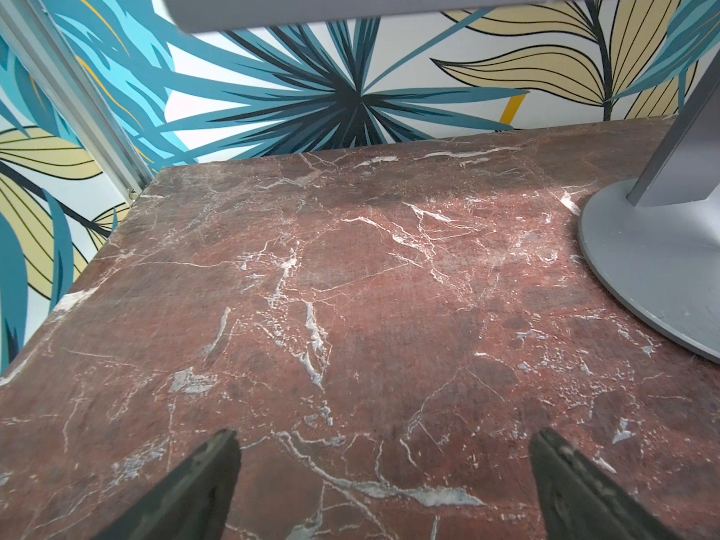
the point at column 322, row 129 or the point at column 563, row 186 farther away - the point at column 322, row 129
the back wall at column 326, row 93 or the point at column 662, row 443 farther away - the back wall at column 326, row 93
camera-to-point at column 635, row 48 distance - 0.336 m
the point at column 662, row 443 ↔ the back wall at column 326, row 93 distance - 0.423 m
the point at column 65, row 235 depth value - 0.362 m
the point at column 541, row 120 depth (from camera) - 0.393 m
